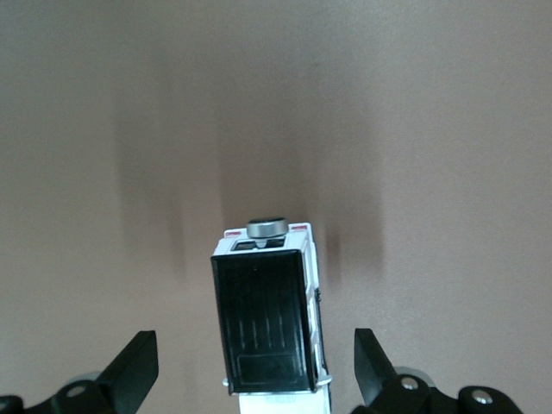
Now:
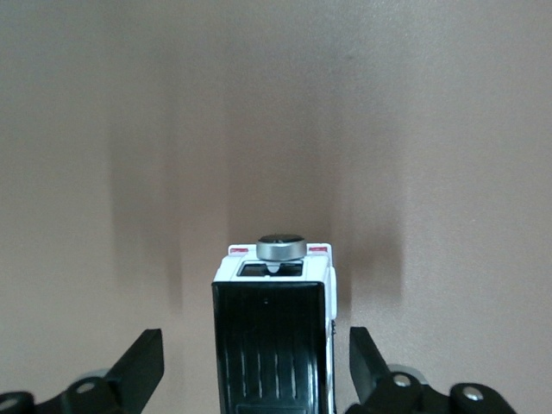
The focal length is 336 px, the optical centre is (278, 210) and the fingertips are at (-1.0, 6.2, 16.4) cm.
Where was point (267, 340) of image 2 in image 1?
[259, 300]
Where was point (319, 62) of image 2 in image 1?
[290, 70]
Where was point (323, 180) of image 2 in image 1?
[302, 170]
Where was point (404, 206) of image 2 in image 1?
[372, 188]
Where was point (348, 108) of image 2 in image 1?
[318, 107]
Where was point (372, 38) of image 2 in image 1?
[334, 47]
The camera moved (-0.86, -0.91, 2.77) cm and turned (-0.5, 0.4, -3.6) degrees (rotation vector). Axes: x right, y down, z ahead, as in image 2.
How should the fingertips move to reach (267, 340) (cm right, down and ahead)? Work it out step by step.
Match in image 1: (259, 300)
Lens distortion: small
With the camera's turn undone = (259, 300) rotated by (0.5, -0.4, 3.6) degrees = (251, 295)
Shift in y = 295 - 340 = -45 px
Pixels from centre = 295 - 210 = 85 px
Depth = (focal length * move down - pixels from centre * move ahead) / shift = (336 * (-0.91) - 85 * 2.77) / (-45) = (-305.76 - 235.45) / (-45) = -541.21 / (-45) = 12.0 cm
Right of the camera = (x - centre x) * depth / focal length = (267 - 278) * 12.0 / 336 = -0.4 cm
Down from the camera = (y - centre y) * depth / focal length = (340 - 210) * 12.0 / 336 = 4.6 cm
From the fingertips = (right, down, depth) - fingertips = (-0.4, 4.6, 12.0) - (-1.0, 6.2, 16.4) = (0.6, -1.6, -4.4) cm
Between the fingers? no
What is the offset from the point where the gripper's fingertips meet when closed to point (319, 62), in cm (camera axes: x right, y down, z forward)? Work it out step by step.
Match in image 1: (290, 70)
Lens distortion: small
With the camera's turn undone = (290, 70) rotated by (0.5, -0.4, 3.6) degrees = (297, 68)
Shift in x = 297 - 319 = -22 px
Pixels from centre = 297 - 278 = 19 px
Depth = (focal length * move right - pixels from centre * move ahead) / shift = (336 * (-0.86) - 19 * 2.77) / (-22) = (-288.96 - 52.63) / (-22) = -341.59 / (-22) = 15.5 cm
Right of the camera = (x - centre x) * depth / focal length = (319 - 278) * 15.5 / 336 = 1.9 cm
Down from the camera = (y - centre y) * depth / focal length = (62 - 210) * 15.5 / 336 = -6.8 cm
From the fingertips = (right, down, depth) - fingertips = (1.9, -6.8, 15.5) - (-1.0, 6.2, 16.4) = (2.9, -13.0, -0.9) cm
Between the fingers? no
